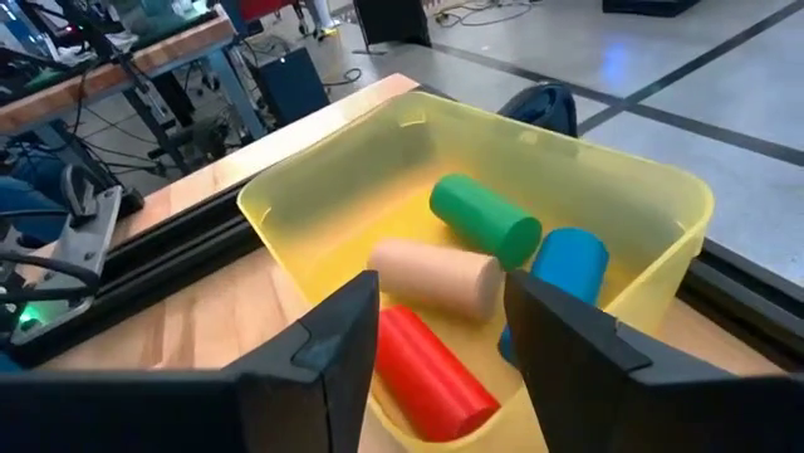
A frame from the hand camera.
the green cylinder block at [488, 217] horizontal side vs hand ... right
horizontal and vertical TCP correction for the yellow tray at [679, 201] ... right by 8.3 centimeters and up by 1.5 centimeters
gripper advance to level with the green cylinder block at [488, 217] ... 9.5 centimeters
